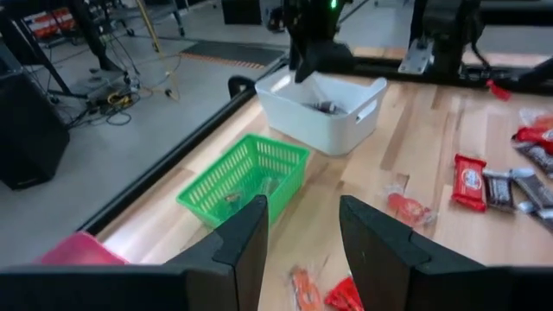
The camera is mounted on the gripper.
Operator: gripper has to go left to reach the red wrapper located at 469,167? (Y/N)
Robot: N
Operator: Is the red candy located at 342,298 less than 83 millimetres away from the gripper tips or not? (Y/N)
Robot: N
Operator: how far ahead along the gripper direction is the red wrapper located at 469,167
Roughly is fine. Say it as you would aloud.
Robot: two hundred fifty-six millimetres
